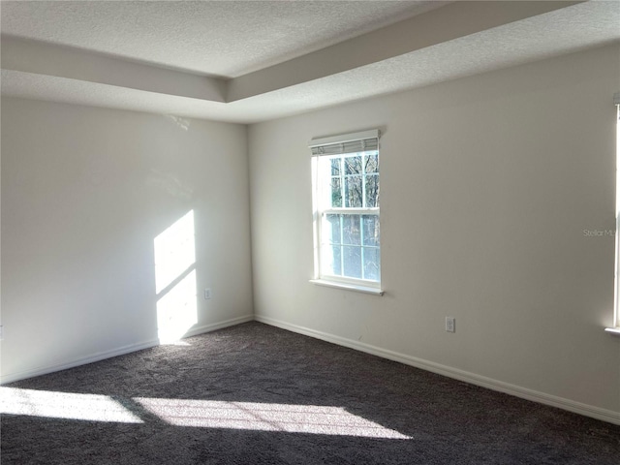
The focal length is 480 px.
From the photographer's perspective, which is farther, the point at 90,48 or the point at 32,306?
the point at 32,306

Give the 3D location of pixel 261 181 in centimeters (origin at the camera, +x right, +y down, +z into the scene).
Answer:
(-53, -55, 515)

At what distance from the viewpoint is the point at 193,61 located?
3480mm

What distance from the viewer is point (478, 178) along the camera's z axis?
335 cm

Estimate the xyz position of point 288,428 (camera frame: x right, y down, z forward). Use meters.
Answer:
(-0.13, 1.17, 2.85)

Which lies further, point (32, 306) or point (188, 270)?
point (188, 270)

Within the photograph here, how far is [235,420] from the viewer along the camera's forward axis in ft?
9.73

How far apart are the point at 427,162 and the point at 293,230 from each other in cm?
170

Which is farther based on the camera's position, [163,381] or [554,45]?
[163,381]

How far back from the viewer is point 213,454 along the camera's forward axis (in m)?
2.58

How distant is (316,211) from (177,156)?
146cm

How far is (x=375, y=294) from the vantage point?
4.08 m

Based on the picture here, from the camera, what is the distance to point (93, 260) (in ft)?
13.5

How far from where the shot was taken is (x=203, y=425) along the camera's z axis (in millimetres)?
2910

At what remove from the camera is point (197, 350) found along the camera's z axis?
14.3 ft

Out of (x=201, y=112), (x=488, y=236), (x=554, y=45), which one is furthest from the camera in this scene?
(x=201, y=112)

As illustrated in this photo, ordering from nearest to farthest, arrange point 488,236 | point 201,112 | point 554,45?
point 554,45, point 488,236, point 201,112

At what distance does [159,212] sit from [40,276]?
3.83 ft

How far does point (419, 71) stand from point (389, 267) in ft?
5.21

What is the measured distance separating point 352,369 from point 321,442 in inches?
44.8

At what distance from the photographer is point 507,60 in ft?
9.81

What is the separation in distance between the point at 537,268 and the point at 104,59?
3257mm

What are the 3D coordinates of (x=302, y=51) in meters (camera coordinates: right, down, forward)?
(-0.05, -1.27, 3.35)
